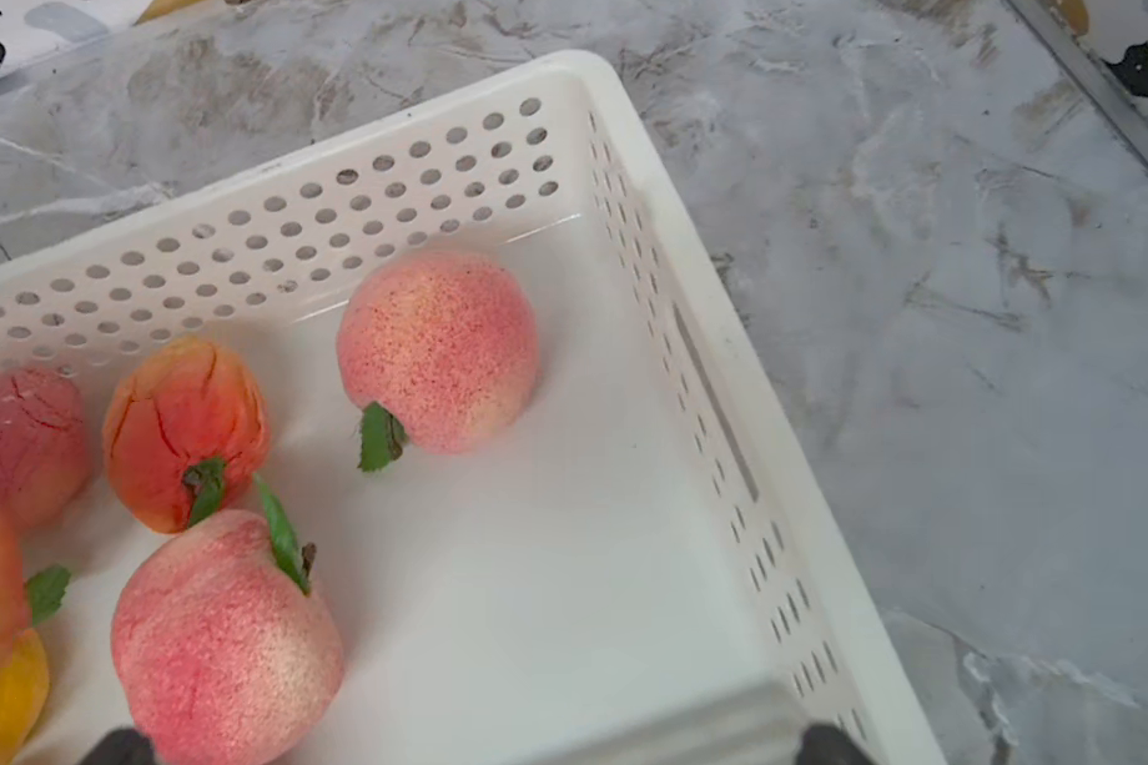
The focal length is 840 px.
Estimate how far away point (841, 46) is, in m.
0.384
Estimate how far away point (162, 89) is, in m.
0.473
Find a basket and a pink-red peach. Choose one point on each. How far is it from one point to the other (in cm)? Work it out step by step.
Basket: at (595, 592), depth ≈ 29.4 cm
Pink-red peach: at (437, 347), depth ≈ 28.3 cm
Difference across the image ≈ 9.7 cm
Depth difference = 29.4 - 28.3 = 1.1 cm
Distance = sqrt(difference across the image^2 + depth difference^2) = sqrt(9.7^2 + 1.1^2) = 9.8 cm
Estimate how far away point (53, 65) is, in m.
0.523
